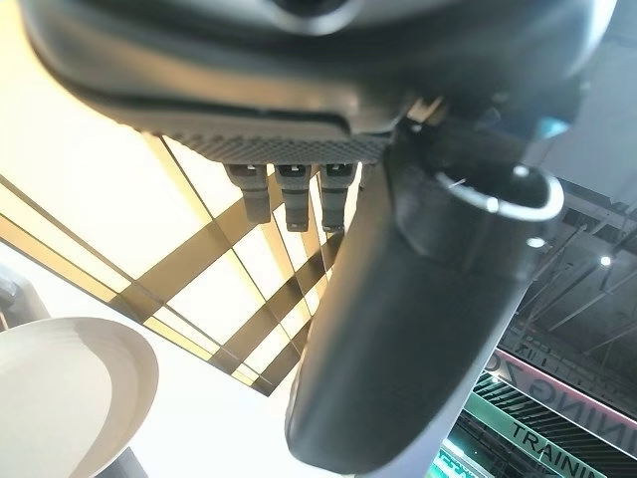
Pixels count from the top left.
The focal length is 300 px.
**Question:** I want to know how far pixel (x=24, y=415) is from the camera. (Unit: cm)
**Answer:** 28.7

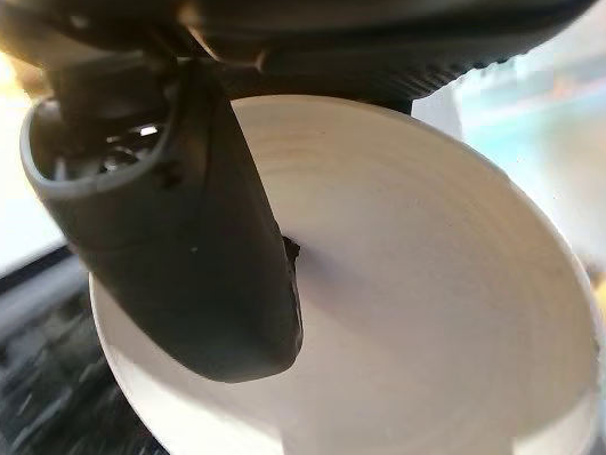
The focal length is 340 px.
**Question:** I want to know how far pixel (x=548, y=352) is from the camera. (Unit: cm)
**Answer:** 9.8

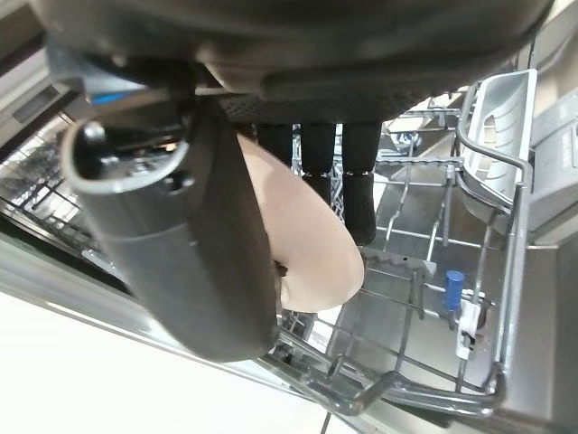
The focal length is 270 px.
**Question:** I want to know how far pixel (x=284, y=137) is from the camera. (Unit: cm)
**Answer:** 12.9

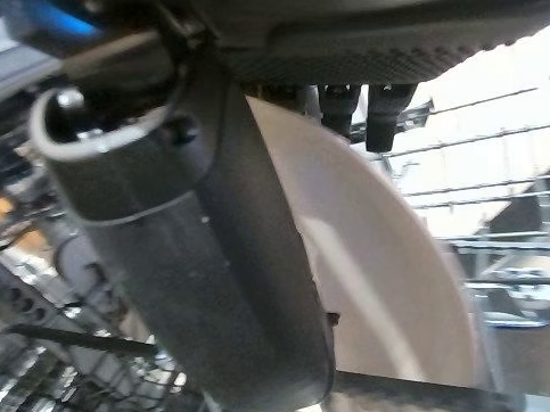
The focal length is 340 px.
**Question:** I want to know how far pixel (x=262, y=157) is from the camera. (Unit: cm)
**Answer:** 6.4

